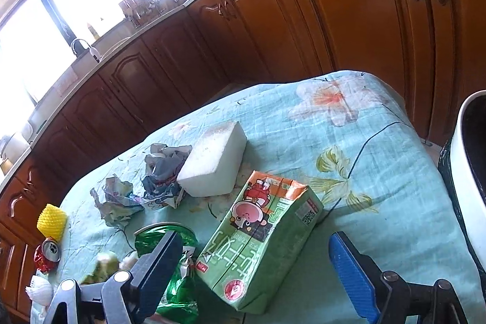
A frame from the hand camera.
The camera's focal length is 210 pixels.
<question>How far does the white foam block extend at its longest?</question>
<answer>About 8.2 centimeters.</answer>
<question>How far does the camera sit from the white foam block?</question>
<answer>Approximately 16.5 centimeters.</answer>
